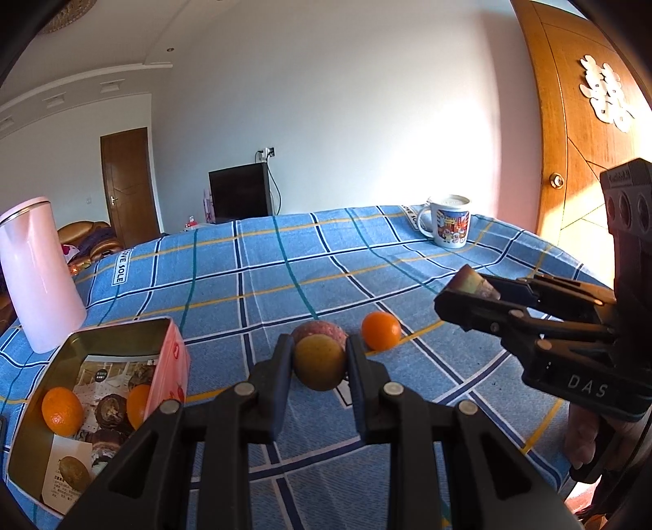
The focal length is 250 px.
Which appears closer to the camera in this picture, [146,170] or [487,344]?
[487,344]

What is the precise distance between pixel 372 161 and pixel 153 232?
401.4cm

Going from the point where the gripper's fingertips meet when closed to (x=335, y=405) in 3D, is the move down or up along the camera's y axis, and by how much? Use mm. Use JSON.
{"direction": "down", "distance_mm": 59}

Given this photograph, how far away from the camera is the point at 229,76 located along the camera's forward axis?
1.57 metres

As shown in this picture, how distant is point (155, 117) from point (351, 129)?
368.1cm

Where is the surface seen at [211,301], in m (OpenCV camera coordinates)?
(-0.144, 0.030, 0.312)

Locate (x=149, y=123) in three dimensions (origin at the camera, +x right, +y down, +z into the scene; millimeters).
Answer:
(-2900, -2670, 2900)

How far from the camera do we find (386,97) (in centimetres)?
100.8

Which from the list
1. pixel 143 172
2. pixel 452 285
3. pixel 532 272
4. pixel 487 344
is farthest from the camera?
pixel 143 172

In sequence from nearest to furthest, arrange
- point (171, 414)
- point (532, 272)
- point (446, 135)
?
point (171, 414), point (532, 272), point (446, 135)

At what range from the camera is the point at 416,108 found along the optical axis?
94.6 centimetres

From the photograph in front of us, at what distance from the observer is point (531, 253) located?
0.33 metres

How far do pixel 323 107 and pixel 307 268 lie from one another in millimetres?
1331

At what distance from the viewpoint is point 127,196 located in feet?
10.03

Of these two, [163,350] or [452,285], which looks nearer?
[452,285]

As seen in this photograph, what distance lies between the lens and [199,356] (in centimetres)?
21.7

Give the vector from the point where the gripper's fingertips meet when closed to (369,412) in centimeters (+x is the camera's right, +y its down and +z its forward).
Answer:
(1.7, 0.8, -6.0)

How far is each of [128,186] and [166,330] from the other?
439.6cm

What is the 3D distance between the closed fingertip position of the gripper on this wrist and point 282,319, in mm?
145

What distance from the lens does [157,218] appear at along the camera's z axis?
363.6 centimetres

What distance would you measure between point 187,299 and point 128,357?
130mm

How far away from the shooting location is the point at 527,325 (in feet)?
0.26

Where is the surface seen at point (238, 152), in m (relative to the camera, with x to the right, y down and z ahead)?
(-0.679, -1.073, 1.846)

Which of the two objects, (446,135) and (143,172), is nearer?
(446,135)

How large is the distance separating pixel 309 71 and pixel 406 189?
997 mm

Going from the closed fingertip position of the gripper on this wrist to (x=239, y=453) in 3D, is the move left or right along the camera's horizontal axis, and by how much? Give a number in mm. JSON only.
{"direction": "left", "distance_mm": 21}

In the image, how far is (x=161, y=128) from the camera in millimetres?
2682
